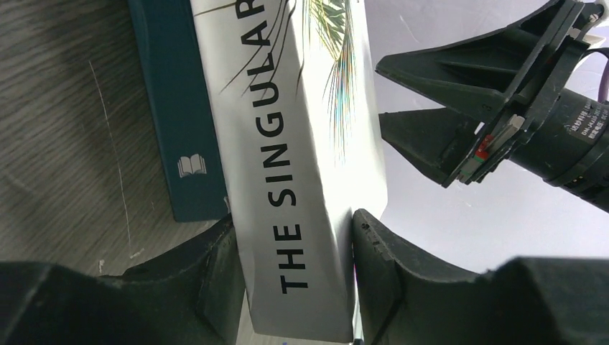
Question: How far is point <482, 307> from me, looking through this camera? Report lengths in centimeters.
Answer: ~4.1 cm

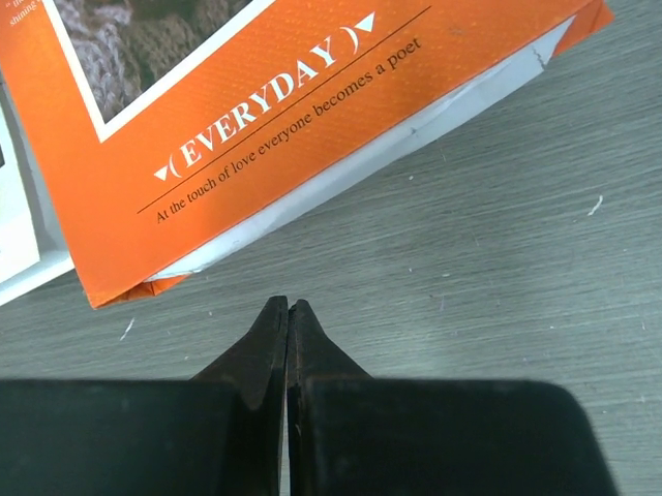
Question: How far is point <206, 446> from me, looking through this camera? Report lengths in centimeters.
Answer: ~3.6 cm

